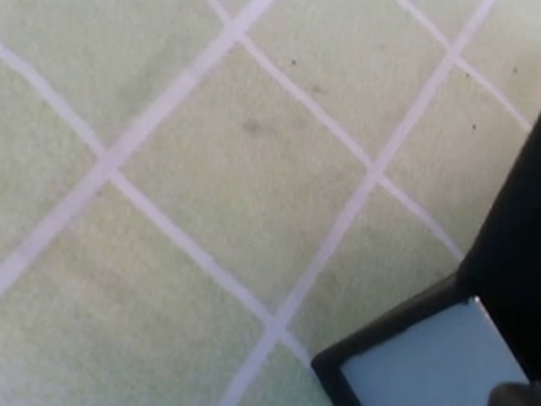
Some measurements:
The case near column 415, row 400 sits sixteen centimetres from the camera.
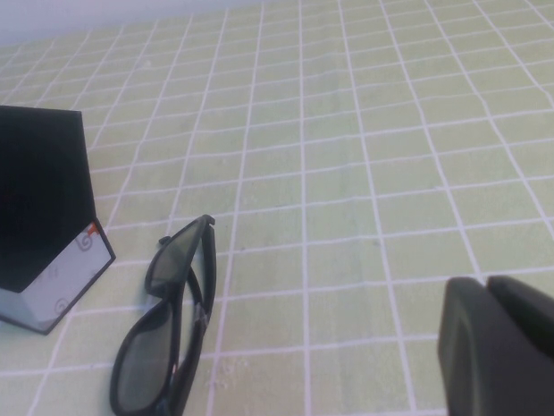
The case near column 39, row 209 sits thirty-six centimetres from the camera.
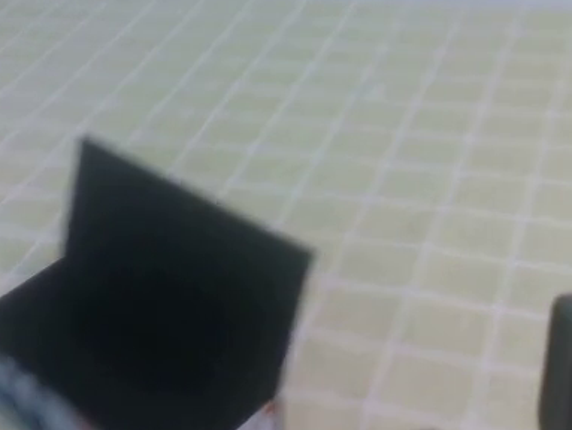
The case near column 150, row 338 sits forty-five centimetres from the camera.
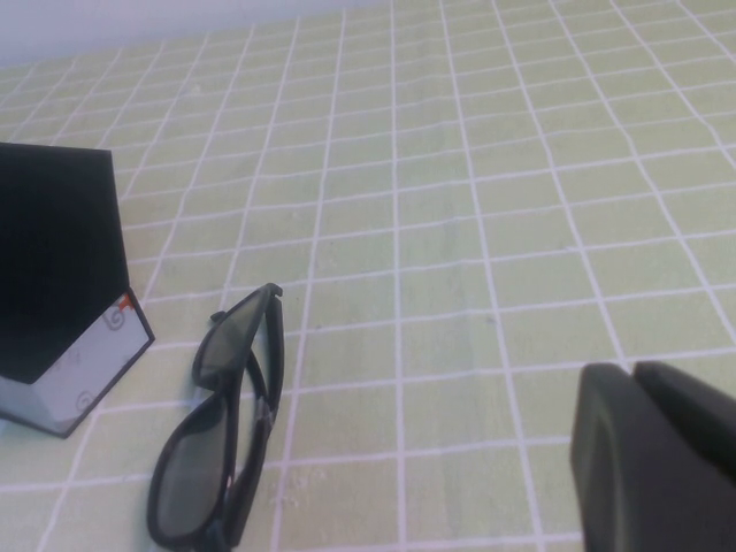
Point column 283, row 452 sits thirty-one centimetres from the camera.
